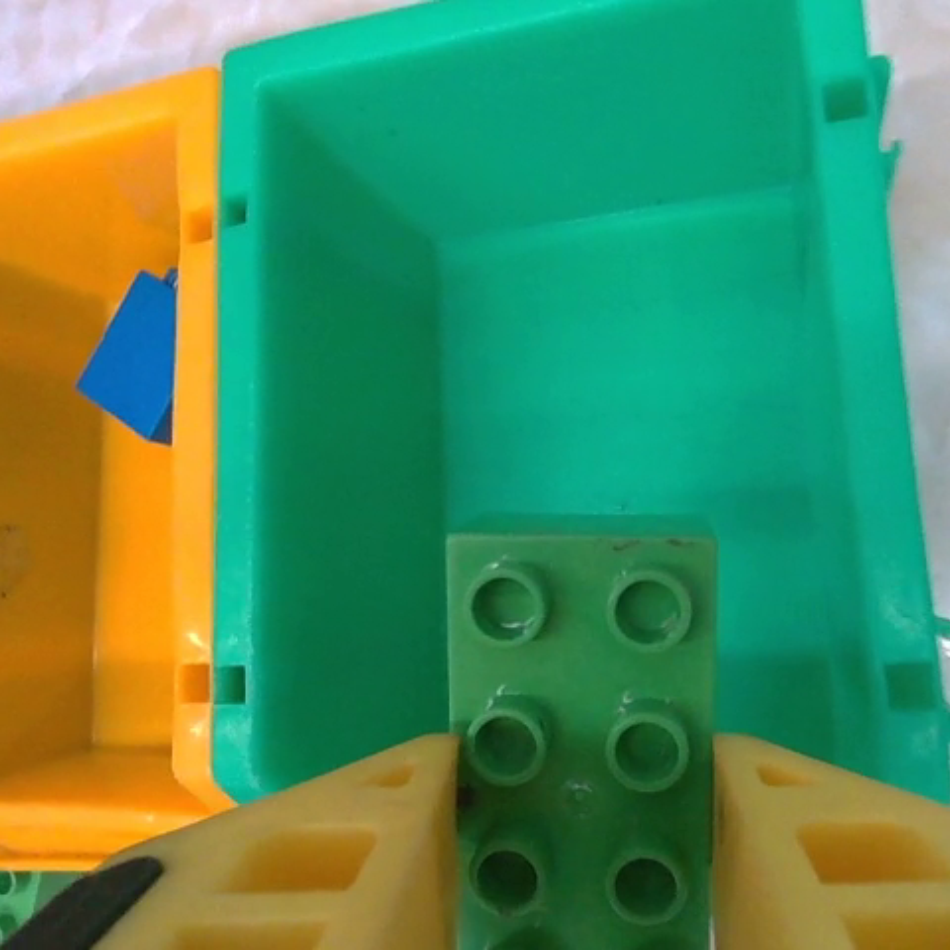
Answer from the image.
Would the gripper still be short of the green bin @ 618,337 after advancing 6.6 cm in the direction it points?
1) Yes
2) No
1)
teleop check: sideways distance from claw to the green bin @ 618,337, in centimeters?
1.0 cm right
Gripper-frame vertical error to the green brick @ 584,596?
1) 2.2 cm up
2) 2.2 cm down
1)
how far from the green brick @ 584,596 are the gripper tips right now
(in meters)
0.023 m
